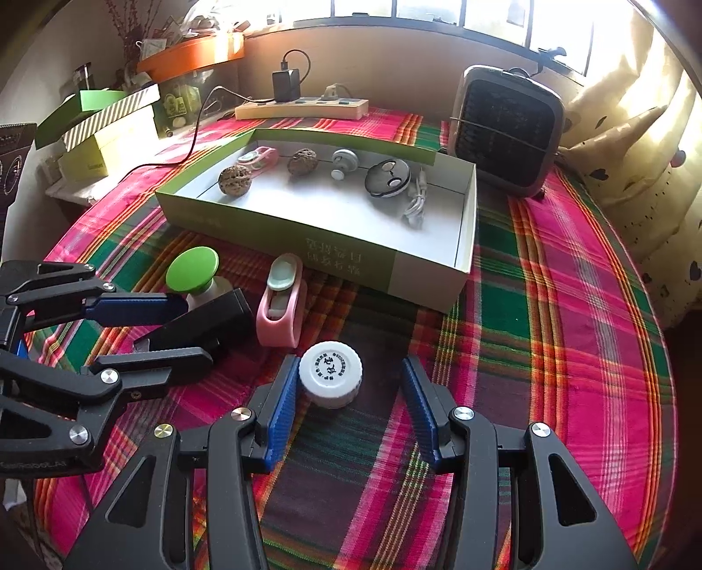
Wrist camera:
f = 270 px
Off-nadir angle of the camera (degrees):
40
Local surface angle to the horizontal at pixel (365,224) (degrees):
2
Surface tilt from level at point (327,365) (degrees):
5
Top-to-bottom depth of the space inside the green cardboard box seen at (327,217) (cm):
3.5
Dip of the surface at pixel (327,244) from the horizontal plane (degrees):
89
